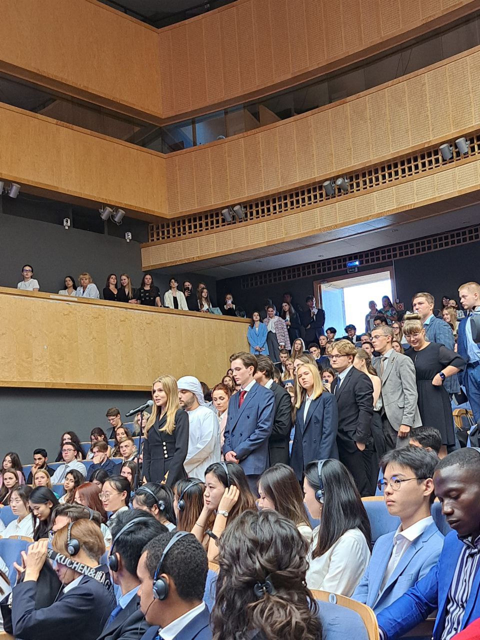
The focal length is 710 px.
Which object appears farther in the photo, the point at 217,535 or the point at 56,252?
the point at 56,252

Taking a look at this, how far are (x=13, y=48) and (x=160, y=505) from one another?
9.34 metres

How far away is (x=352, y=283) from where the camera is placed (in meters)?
13.1

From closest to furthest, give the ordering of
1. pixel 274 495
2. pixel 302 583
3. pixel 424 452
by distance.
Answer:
pixel 302 583 → pixel 424 452 → pixel 274 495

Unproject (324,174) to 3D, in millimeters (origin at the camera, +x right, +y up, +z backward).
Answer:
(1308, 2264, -11008)

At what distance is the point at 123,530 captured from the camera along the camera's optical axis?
239 cm

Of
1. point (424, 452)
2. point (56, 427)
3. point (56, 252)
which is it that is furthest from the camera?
point (56, 252)

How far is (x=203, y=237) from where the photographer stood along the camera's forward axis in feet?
40.8

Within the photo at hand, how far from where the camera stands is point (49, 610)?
254 cm

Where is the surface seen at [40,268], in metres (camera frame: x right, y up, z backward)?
(-3.29, 0.84, -11.69)

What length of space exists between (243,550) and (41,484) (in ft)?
15.5

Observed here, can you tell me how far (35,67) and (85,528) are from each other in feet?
32.1

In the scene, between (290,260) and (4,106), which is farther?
(290,260)

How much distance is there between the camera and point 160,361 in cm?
1127

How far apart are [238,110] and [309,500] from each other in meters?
10.5

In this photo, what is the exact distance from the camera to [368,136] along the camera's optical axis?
418 inches

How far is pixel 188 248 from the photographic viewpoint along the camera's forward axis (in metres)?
12.5

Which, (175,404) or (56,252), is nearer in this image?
(175,404)

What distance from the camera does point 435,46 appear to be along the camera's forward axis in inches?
405

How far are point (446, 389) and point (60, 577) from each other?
3478mm

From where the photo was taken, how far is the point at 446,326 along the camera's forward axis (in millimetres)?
5012

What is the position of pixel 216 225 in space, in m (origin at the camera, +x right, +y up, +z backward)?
(-0.42, 1.67, -12.52)

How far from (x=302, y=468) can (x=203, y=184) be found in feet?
27.3
